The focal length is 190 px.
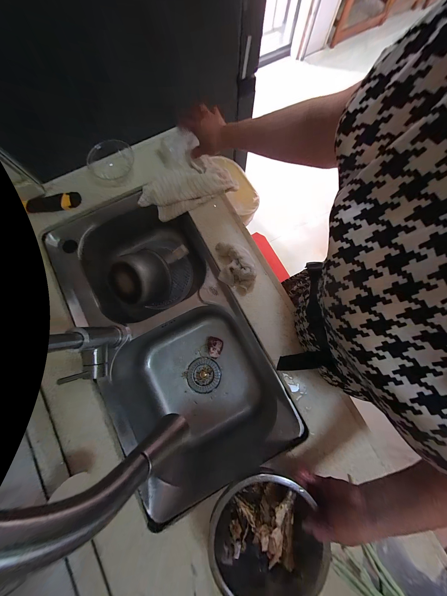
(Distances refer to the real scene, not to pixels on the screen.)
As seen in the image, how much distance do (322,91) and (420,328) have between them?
2.514m

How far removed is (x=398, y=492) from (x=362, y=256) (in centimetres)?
37.1

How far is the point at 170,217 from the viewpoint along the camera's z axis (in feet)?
1.770

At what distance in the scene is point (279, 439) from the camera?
0.424m

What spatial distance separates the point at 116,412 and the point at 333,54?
269.5 centimetres

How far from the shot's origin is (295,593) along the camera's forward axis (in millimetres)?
309

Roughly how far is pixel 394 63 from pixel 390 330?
0.672ft

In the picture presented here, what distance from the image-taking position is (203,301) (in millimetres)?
507

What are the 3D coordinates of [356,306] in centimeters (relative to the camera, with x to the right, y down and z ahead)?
(11.7, 0.7, 17.0)

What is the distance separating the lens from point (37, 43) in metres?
0.374

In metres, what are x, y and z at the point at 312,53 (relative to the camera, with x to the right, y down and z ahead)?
(0.718, -1.984, 1.568)

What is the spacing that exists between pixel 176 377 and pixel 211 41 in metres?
0.868

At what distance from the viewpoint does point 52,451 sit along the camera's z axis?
37.4 cm

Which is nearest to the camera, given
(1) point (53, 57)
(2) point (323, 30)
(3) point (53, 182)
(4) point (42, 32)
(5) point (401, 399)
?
(5) point (401, 399)

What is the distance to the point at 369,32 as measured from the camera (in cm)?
155.6

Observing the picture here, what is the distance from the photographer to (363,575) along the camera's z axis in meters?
0.353

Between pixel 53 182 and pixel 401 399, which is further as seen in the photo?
pixel 53 182

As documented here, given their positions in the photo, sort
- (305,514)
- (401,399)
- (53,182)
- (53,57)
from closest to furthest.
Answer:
1. (401,399)
2. (305,514)
3. (53,57)
4. (53,182)

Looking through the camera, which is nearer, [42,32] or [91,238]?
[42,32]

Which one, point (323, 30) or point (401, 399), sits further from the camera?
point (323, 30)

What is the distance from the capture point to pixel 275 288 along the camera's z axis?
0.468 metres

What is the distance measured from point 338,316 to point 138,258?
489mm

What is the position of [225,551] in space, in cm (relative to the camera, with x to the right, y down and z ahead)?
(0.3, 44.3, 33.9)
